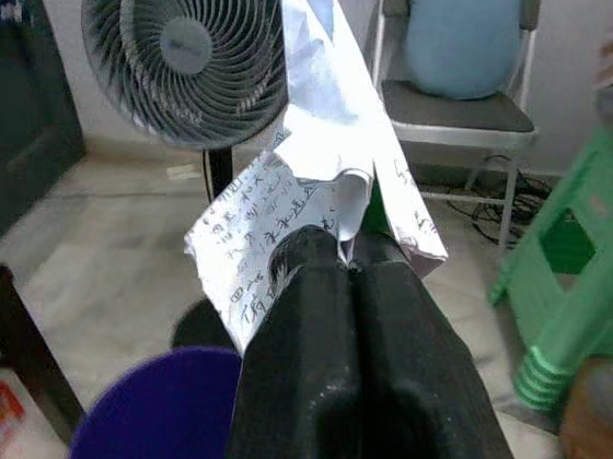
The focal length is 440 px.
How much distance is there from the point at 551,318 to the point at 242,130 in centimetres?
70.4

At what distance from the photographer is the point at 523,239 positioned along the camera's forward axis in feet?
3.33

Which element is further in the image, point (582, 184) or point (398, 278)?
point (582, 184)

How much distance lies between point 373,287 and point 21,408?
101.5cm

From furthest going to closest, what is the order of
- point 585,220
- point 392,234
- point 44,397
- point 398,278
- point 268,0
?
point 585,220 → point 44,397 → point 268,0 → point 392,234 → point 398,278

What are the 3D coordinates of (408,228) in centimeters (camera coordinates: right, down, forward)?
(2.3, 0.0, 9.8)

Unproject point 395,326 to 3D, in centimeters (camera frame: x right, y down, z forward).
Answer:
(1.3, 1.4, 6.3)

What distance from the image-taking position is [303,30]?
10.9 centimetres

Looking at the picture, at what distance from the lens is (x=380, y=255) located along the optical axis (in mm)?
84

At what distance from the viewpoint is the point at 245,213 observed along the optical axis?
5.73 inches

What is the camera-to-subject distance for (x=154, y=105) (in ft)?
1.90

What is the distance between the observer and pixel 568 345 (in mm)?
833

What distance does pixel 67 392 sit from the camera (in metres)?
0.77

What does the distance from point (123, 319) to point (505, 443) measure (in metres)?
1.10

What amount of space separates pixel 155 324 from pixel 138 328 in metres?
0.04

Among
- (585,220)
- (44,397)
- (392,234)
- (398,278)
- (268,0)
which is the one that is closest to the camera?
(398,278)

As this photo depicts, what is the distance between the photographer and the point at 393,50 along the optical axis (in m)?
1.26

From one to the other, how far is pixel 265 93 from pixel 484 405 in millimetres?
532

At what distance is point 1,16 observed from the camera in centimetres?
107.0

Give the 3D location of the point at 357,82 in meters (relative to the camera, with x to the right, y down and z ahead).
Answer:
(0.012, -0.035, 0.105)

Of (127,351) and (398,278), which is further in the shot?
(127,351)

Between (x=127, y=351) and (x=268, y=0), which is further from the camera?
(x=127, y=351)

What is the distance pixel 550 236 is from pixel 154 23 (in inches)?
34.61
